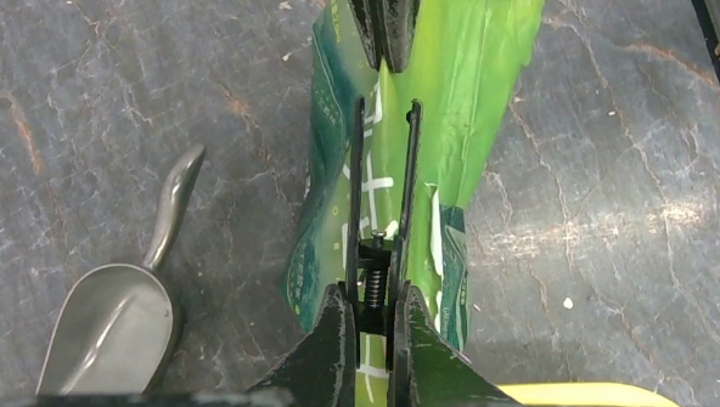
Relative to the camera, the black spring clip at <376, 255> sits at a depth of 141 mm.
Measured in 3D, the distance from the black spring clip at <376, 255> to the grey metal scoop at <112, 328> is 318 mm.
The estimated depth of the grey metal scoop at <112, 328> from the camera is 387 mm.
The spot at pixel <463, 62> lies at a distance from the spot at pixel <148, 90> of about 306 mm.
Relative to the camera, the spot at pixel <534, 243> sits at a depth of 373 mm.
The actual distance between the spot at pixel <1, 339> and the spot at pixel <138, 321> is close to 110 mm.
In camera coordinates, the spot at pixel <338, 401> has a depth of 73 mm.
